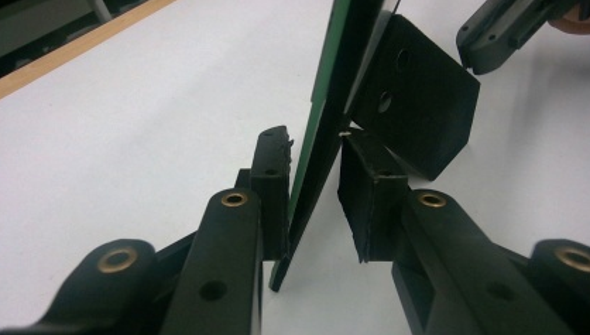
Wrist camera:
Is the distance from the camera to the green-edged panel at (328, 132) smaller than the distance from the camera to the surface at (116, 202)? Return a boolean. true
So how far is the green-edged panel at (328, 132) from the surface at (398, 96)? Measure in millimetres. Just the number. 95
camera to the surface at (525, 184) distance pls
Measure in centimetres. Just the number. 18.9
